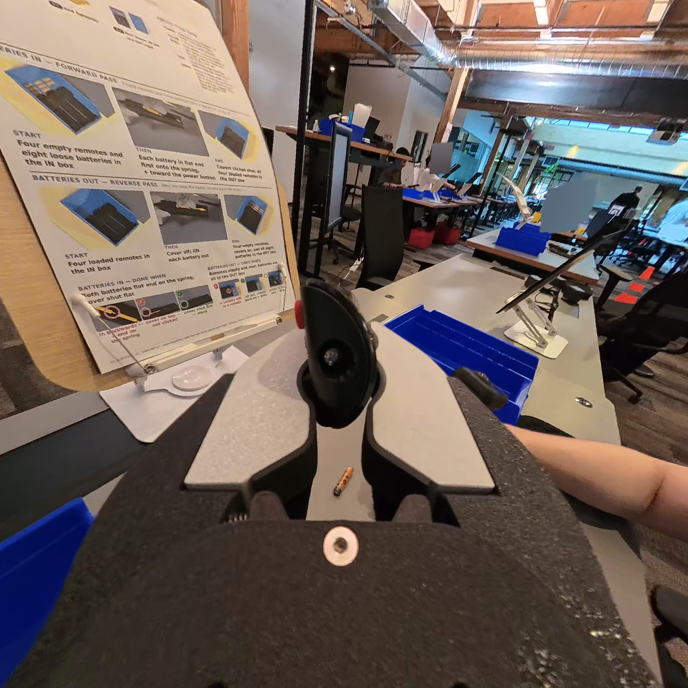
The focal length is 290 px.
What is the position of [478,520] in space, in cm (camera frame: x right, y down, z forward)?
(2.7, 3.5, 5.7)

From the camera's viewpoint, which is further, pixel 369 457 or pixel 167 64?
pixel 167 64

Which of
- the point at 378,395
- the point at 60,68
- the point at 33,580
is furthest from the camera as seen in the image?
the point at 60,68

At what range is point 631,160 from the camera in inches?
195.67

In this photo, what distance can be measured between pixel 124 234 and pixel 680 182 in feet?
25.30

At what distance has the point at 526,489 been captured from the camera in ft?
0.21

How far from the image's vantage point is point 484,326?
1.01 metres

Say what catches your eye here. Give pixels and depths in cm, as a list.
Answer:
- black remote (337,357): 8.2 cm
- grey table (447,283): 134.4 cm

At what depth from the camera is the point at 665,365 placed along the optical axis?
2688 millimetres

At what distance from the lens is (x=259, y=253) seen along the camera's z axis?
1.424 ft

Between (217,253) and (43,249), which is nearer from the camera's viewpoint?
(43,249)

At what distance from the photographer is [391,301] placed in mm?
969

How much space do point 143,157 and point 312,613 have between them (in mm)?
409

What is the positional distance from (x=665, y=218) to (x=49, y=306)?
7.50 meters

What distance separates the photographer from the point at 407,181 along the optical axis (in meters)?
4.70

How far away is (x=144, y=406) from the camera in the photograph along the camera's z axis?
0.44m

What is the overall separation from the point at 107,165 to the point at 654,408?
10.009 ft

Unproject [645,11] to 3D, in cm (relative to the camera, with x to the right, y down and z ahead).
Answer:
(383.8, -422.5, 366.9)
